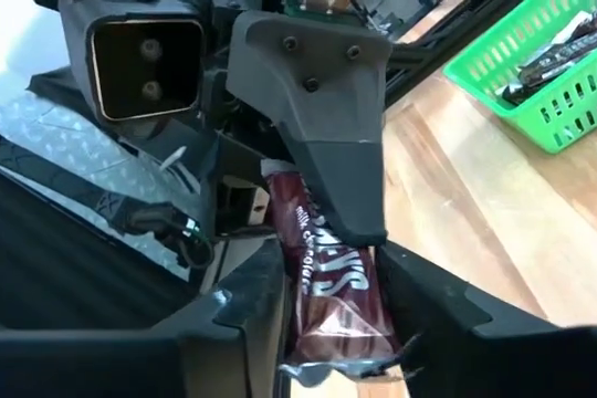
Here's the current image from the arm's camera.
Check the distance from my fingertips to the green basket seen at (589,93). About 203 millimeters from the green basket.
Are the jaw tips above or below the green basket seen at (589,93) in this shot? In the shot, the jaw tips are below the green basket seen at (589,93).
